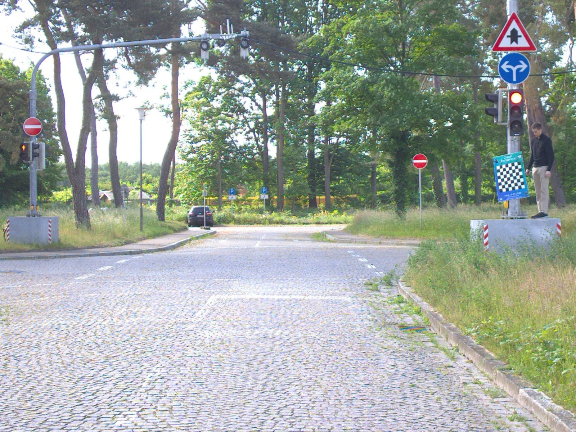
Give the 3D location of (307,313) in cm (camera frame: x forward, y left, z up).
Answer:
(1700, -27, -133)

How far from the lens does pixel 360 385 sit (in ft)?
34.3

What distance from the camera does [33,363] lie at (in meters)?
12.1

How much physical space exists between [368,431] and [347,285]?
14099 millimetres

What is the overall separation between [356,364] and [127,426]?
380cm

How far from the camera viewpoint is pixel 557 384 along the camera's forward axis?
32.9 ft

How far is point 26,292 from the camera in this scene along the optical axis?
23.0 meters

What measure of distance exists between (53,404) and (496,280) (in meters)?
7.60

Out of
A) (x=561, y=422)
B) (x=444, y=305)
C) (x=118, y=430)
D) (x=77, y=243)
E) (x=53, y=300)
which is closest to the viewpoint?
(x=118, y=430)

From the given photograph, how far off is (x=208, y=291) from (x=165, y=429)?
42.1 feet

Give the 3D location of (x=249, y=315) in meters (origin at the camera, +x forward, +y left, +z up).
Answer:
(16.54, 0.51, -1.32)

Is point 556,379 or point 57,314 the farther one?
point 57,314

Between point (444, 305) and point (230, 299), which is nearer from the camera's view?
point (444, 305)

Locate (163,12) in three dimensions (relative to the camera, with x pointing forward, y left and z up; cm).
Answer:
(4410, 445, 724)

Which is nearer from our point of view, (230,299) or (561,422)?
(561,422)

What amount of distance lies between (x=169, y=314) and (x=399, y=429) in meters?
8.57

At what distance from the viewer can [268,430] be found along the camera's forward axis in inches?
329

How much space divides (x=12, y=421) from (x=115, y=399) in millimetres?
1010

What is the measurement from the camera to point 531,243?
68.7 feet

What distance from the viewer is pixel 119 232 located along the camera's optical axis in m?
46.0

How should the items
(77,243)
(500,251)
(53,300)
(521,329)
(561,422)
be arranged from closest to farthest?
1. (561,422)
2. (521,329)
3. (53,300)
4. (500,251)
5. (77,243)

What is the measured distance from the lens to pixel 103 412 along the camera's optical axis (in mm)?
8981

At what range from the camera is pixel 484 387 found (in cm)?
1094
